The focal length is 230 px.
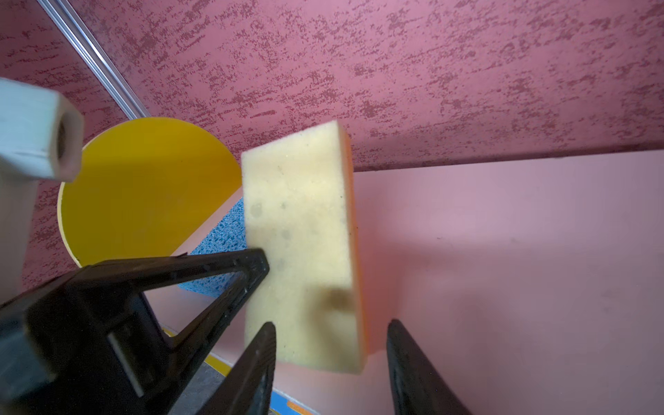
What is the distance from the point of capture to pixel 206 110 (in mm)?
482

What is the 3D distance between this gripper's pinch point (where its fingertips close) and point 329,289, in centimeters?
2.4

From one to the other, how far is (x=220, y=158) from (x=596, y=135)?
0.46 metres

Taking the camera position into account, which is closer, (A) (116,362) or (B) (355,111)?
(A) (116,362)

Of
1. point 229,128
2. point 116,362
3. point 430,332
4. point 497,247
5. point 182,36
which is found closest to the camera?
point 116,362

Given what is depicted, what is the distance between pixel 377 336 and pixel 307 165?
3.75 inches

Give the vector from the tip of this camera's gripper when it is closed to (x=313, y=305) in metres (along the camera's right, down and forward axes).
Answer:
(-0.006, 0.000, 0.026)

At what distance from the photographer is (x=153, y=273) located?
10.0 cm

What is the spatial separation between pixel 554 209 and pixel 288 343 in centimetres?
18.1

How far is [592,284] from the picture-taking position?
4.44 inches

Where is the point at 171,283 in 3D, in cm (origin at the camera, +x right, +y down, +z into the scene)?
(-7.1, 3.5, 10.5)

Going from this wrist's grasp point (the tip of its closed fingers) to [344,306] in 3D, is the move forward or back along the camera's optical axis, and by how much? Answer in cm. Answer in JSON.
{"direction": "forward", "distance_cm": 1.9}

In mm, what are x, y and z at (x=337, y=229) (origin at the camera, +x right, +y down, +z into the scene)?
(5, 13, 113)

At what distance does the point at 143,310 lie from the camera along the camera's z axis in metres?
0.10

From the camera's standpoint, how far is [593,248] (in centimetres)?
12.4

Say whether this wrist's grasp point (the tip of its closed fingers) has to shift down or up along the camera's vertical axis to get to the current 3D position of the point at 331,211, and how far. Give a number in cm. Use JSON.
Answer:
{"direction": "up", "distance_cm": 4.6}

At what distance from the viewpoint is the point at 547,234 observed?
0.14 m

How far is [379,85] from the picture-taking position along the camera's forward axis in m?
0.32

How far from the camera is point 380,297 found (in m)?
0.14

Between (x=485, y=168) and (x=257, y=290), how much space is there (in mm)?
201

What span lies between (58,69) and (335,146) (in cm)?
68.3

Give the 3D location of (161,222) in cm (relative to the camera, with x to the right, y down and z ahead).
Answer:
(-19.1, 2.3, 26.8)

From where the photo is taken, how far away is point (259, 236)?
0.14 meters

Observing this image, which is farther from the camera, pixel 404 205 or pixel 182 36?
pixel 182 36

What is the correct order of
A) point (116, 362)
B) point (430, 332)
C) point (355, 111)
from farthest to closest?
point (355, 111)
point (430, 332)
point (116, 362)

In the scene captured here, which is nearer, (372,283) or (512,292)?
(512,292)

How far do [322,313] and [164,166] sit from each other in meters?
0.26
